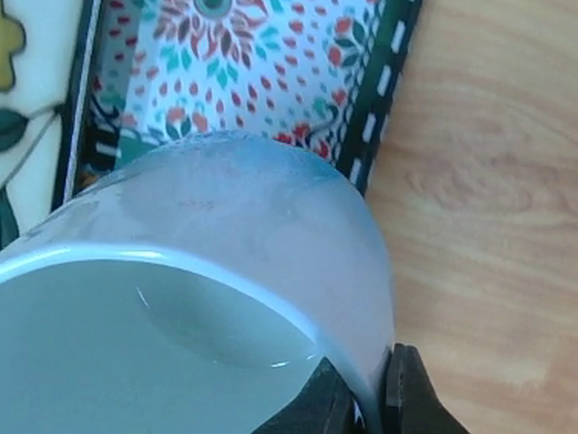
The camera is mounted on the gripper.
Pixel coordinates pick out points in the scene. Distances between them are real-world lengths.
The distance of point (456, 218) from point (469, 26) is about sixty-six millimetres.
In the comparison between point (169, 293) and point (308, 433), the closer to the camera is point (308, 433).
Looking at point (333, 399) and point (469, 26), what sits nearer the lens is point (333, 399).
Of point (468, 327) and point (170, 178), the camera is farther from point (468, 327).
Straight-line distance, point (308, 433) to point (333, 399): fourteen millimetres.
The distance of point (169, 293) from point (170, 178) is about sixty-two millimetres.
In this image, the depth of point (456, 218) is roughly two hundred thirty-six millimetres.
